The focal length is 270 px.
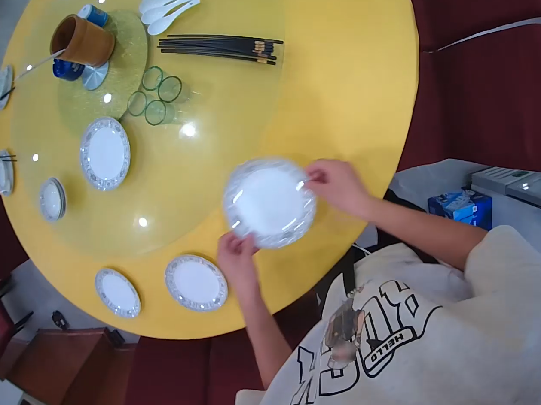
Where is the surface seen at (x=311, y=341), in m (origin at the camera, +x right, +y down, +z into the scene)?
(0.052, 0.207, 0.352)

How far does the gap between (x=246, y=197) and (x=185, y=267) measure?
0.28m

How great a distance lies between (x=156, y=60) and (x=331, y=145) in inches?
18.36

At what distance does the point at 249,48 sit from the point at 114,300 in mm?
790

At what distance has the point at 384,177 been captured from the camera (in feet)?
1.87

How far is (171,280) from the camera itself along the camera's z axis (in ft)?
2.14

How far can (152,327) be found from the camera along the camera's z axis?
67.3 centimetres

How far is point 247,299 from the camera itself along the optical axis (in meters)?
0.46

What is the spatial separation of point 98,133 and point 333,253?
2.155 feet

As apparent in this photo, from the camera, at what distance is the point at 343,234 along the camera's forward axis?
612mm

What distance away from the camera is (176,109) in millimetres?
531

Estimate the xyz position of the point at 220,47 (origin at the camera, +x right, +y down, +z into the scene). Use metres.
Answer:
(-0.119, -0.316, 0.477)

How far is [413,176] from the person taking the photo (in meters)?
1.36

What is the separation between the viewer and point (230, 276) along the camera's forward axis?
47.8cm

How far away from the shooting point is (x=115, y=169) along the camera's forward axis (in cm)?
55.2

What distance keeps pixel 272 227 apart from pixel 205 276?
0.27 m

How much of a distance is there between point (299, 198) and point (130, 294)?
59.1 centimetres

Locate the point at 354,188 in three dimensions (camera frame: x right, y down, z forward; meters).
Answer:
(0.133, -0.022, 0.404)
